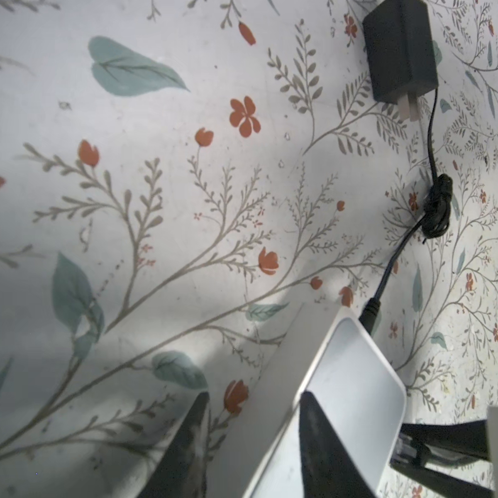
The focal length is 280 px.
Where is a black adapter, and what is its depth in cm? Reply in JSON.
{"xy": [396, 26], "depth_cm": 16.3}
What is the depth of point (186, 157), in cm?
10.7
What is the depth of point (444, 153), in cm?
23.4
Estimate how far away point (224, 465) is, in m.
0.100
